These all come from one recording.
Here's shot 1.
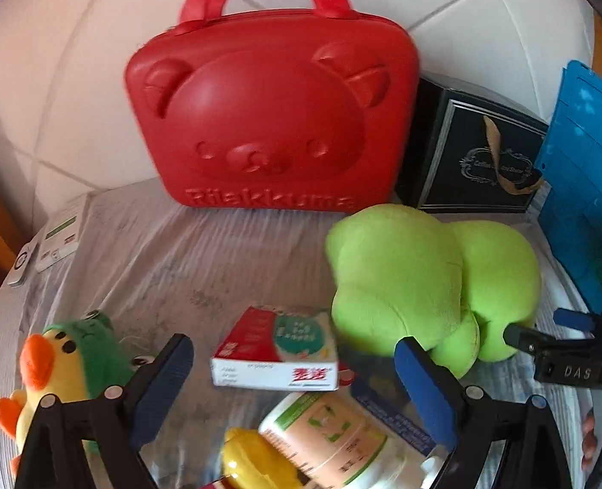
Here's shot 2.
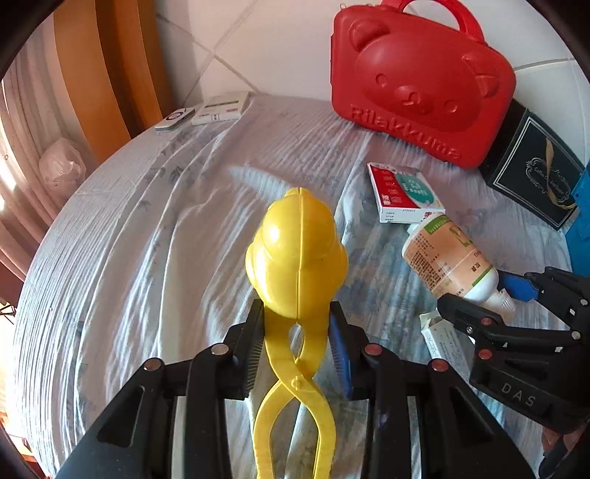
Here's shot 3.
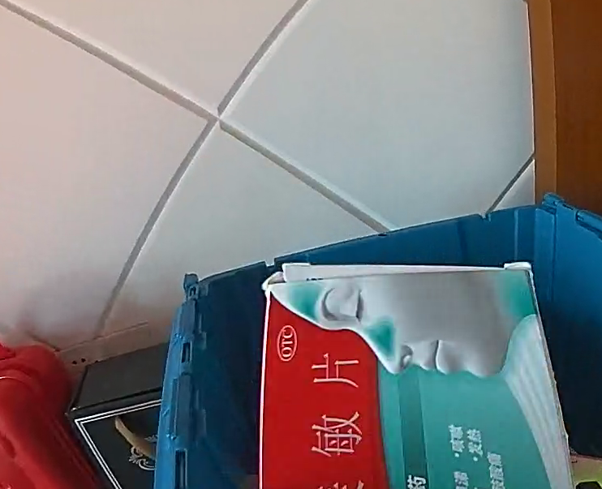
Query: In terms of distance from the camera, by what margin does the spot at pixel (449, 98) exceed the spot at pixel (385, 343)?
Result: The offset in depth of the spot at pixel (449, 98) relative to the spot at pixel (385, 343) is 563 mm.
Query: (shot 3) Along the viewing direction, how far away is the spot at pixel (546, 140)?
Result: The range from the camera to the spot at pixel (546, 140) is 623 mm.
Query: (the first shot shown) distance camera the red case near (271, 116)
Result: The red case near (271, 116) is at a depth of 227 mm.
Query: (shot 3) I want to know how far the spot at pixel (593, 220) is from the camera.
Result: Measured from the camera, the spot at pixel (593, 220) is 425 mm away.
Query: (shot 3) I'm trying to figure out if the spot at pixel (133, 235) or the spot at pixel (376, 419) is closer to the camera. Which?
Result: Between the spot at pixel (133, 235) and the spot at pixel (376, 419), the lens is nearest to the spot at pixel (376, 419).
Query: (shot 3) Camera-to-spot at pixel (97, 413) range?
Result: In camera coordinates, the spot at pixel (97, 413) has a depth of 535 mm.
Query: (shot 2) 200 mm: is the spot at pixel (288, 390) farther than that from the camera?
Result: nope
